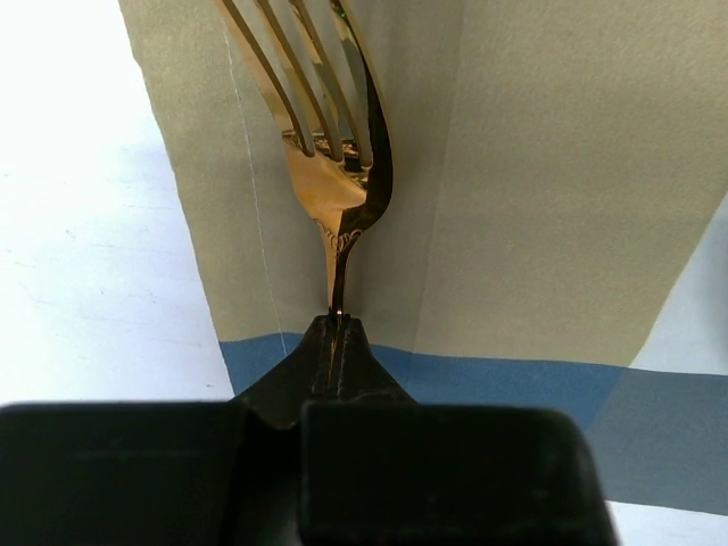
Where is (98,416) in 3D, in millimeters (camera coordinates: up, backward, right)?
(-11, -34, -20)

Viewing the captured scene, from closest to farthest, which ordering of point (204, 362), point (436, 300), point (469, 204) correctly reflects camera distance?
point (469, 204), point (436, 300), point (204, 362)

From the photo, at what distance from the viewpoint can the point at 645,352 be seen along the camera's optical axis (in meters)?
0.149

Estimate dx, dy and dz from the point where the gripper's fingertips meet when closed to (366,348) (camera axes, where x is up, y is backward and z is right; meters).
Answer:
(-0.001, 0.037, 0.008)

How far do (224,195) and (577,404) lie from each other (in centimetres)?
15.0

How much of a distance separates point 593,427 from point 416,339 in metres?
0.088

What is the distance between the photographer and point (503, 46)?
95mm

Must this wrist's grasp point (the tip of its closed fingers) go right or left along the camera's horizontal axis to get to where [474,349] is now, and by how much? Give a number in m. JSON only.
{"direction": "right", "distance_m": 0.048}

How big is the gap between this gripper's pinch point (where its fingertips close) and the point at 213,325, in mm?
53

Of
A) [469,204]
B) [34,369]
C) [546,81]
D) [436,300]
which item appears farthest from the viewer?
[34,369]

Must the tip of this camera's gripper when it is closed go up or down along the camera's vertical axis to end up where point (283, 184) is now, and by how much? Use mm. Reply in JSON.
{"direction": "up", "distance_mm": 43}

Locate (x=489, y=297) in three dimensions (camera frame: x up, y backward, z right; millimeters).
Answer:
(-6, -141, 43)

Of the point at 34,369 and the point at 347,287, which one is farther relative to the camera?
the point at 34,369

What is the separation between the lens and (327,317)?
14.0cm

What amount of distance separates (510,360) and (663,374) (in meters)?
0.053

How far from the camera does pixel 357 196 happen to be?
0.367ft

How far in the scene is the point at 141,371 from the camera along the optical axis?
0.200 metres

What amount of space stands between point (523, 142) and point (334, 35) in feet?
0.167

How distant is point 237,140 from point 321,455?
0.102 metres

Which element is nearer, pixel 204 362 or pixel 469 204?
pixel 469 204

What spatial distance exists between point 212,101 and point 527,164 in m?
0.081

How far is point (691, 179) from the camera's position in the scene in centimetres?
10.9

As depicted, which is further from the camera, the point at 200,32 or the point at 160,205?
the point at 160,205

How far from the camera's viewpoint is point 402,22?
9.5 cm

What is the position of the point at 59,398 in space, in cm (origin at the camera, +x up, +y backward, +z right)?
(-6.2, -22.7, -15.2)

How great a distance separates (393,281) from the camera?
0.468ft

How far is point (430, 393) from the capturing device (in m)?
0.179
